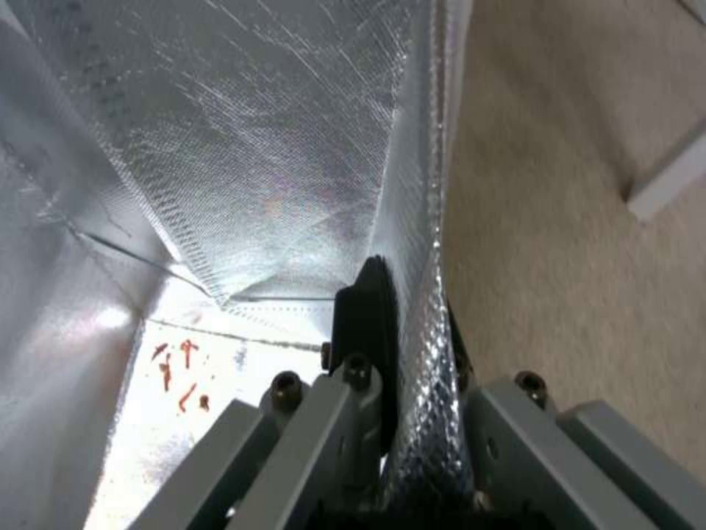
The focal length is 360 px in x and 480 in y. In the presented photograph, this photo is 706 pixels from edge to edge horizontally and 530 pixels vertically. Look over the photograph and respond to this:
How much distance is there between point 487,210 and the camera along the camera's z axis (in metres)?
0.440

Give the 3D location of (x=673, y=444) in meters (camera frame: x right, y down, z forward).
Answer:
(0.319, 0.131, 0.355)

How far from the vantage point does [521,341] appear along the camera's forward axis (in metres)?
0.376

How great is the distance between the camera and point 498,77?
561 mm

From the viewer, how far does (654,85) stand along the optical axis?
2.105ft

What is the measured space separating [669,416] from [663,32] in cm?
66.5

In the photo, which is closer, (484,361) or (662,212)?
(484,361)

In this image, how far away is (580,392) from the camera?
361mm

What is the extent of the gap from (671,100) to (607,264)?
38.4 cm

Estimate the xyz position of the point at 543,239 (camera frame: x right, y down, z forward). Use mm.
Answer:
(232, -28, 437)

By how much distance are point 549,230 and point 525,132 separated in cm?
13.8

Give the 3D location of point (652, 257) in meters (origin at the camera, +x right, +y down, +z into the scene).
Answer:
(0.386, -0.012, 0.458)

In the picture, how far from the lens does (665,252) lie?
18.35 inches

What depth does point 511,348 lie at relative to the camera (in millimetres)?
371

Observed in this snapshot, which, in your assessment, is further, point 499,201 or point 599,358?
point 499,201

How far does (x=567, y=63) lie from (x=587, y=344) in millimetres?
417

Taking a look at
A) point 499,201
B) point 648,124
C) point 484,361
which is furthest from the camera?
point 648,124

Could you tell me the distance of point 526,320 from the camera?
386 millimetres

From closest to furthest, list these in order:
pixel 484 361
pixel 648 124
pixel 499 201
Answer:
pixel 484 361
pixel 499 201
pixel 648 124

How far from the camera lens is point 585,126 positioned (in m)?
0.554

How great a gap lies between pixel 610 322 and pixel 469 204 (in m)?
0.186

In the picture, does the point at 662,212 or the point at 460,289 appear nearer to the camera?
the point at 460,289
